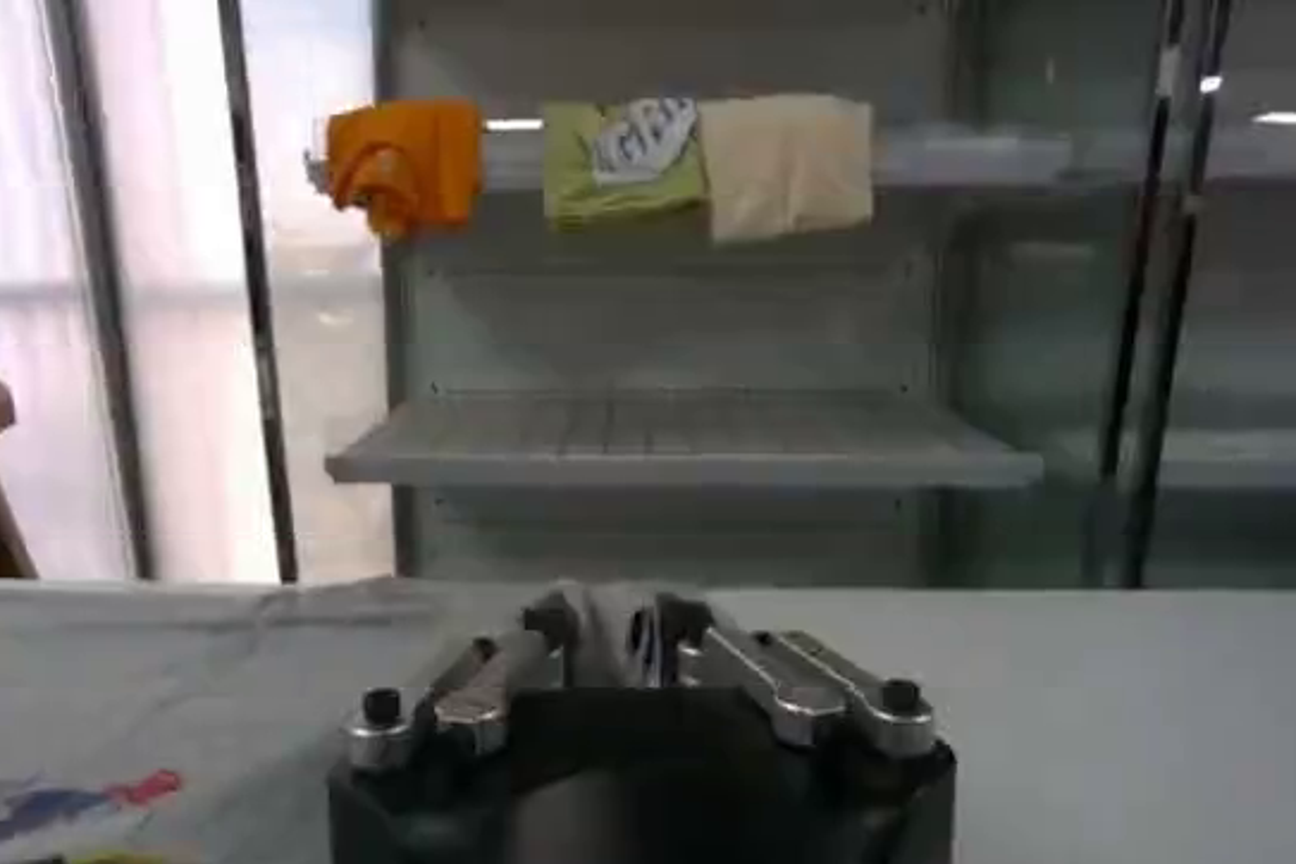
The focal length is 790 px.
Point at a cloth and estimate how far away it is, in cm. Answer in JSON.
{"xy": [786, 142], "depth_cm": 90.4}
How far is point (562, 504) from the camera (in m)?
1.371
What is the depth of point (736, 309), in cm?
131.2
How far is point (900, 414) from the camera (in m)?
1.192
